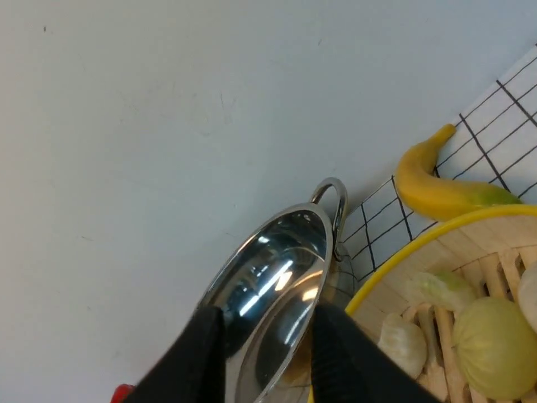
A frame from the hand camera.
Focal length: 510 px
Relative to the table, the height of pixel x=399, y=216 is 0.0 centimetres.
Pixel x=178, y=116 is 23.2 centimetres above the table.
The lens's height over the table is 27.3 centimetres.
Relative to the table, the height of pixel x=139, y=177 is 22.4 centimetres.
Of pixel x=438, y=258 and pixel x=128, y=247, pixel x=128, y=247 is higher.
